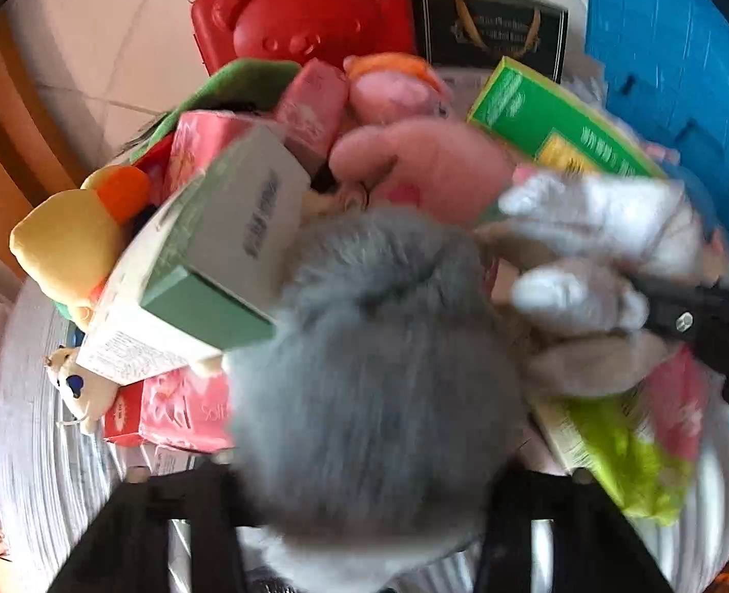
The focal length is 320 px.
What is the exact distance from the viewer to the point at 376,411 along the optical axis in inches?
2.47

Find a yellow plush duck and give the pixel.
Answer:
[67,241]

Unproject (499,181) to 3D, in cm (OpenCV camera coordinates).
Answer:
(6.0, -5.2, 12.5)

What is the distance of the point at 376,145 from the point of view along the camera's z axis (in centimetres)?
13.5

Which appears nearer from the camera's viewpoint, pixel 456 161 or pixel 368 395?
pixel 368 395

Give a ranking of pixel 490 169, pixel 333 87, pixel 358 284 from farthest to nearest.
pixel 333 87
pixel 490 169
pixel 358 284

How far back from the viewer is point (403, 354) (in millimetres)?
67

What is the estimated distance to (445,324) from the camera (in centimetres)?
7.3

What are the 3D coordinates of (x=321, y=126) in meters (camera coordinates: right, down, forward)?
(-0.027, -0.112, 0.184)

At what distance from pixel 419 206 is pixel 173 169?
0.141m

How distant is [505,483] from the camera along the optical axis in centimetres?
6.7

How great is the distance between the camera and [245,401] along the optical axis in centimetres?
7.6

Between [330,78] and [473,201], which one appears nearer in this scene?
[473,201]

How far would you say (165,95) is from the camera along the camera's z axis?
44.0cm

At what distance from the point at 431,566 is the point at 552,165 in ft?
0.702

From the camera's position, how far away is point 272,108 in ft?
0.882

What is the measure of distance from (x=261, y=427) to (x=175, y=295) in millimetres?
38

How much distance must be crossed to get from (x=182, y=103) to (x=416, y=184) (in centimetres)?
21.2

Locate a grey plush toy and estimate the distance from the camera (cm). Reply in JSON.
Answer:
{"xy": [375, 380], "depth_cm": 6.5}
